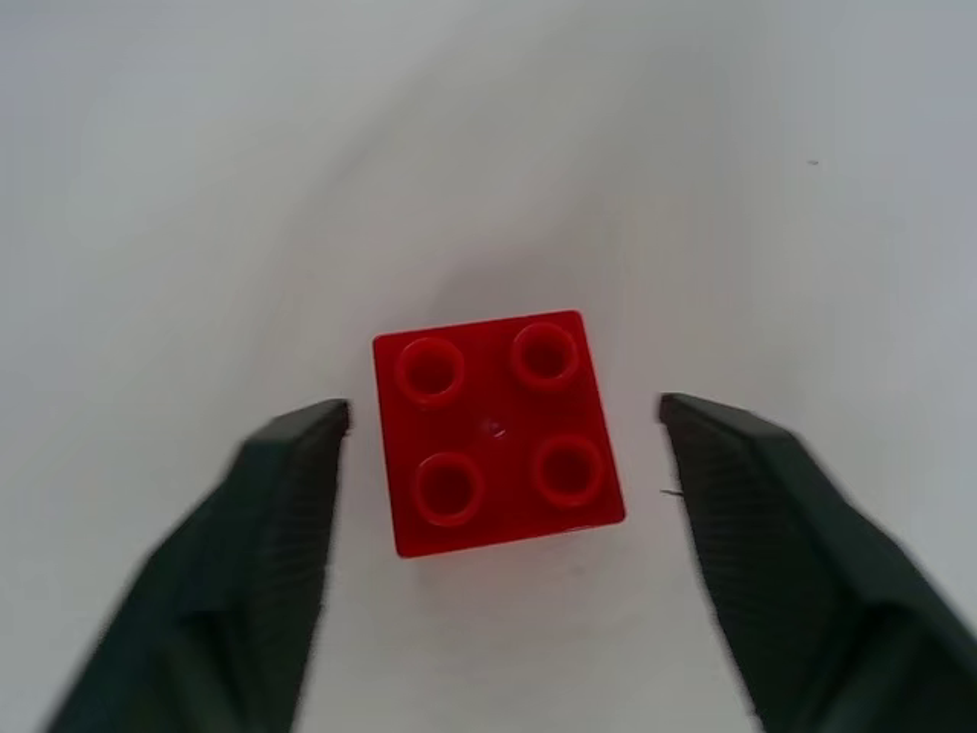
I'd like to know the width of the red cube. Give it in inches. 1.4 inches.
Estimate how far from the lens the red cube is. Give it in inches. 3.8 inches.
